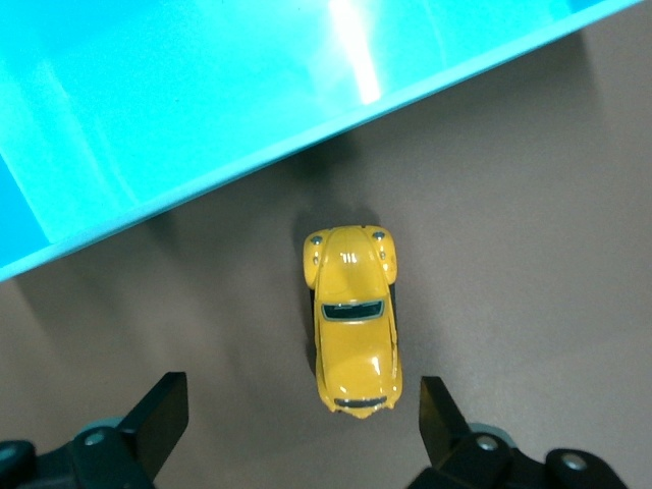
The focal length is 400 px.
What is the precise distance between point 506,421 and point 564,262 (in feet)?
0.326

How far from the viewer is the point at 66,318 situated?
23.0 cm

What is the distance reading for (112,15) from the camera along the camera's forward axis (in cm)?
19.9

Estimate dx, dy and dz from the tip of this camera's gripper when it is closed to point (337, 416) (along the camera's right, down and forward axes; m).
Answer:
(0.015, 0.038, 0.072)

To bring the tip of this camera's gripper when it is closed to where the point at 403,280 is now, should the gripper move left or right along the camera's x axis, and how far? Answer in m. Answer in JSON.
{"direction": "right", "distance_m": 0.052}

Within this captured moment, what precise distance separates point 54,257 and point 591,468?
17.8cm

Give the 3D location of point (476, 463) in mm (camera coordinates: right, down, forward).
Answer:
(36, 53, 97)

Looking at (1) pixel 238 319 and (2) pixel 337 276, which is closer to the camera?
(2) pixel 337 276

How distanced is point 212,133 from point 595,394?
26.0 centimetres

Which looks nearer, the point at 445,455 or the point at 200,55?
the point at 445,455

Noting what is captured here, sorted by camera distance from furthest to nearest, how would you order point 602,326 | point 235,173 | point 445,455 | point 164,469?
point 164,469 > point 602,326 > point 235,173 > point 445,455

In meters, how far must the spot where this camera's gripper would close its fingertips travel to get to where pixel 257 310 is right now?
0.074

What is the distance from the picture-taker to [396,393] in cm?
20.2

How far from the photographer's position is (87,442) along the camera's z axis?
0.102 metres

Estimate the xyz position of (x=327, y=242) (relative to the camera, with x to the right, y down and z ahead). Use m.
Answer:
(-0.001, -0.003, 0.199)

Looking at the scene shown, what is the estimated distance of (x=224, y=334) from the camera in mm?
229

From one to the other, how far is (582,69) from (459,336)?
151mm

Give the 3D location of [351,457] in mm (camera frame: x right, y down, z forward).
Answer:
(14, 128, 241)

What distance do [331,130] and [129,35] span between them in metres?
0.138

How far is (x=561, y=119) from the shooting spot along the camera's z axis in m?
0.199

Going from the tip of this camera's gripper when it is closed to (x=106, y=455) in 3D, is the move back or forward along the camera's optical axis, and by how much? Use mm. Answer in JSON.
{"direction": "back", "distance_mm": 66}

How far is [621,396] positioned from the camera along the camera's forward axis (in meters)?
0.226

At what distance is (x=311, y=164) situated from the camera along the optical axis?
8.22 inches

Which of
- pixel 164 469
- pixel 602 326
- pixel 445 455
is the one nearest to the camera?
pixel 445 455

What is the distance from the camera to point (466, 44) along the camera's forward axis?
7.54 inches

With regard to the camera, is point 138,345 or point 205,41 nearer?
point 205,41

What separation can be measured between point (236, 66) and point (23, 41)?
11.2 centimetres
